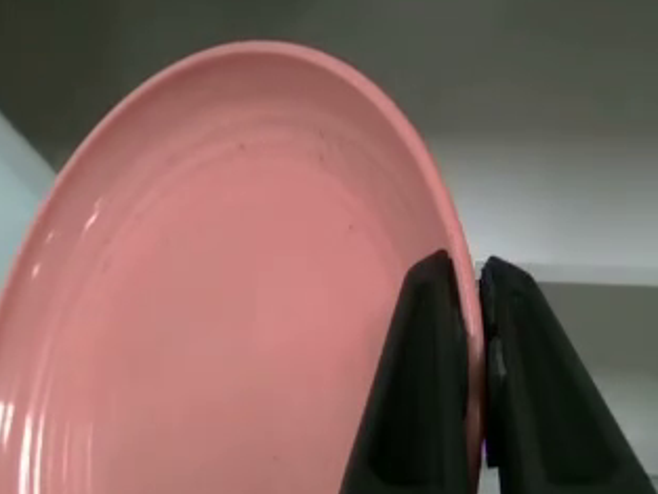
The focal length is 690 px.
Does the surface at 167,406 lie beyond 23 centimetres of the camera?
Answer: nope
Please report the distance between the lens and the surface at 366,51.
Answer: approx. 42.2 centimetres
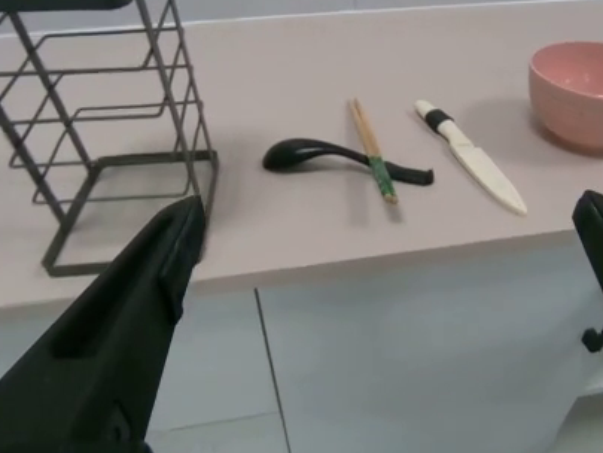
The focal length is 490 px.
Does the spoon at 308,155 lie beyond 32 centimetres of the camera?
Answer: yep
Please report the distance between the lens and the surface at 142,195.
Answer: approx. 45.4 centimetres
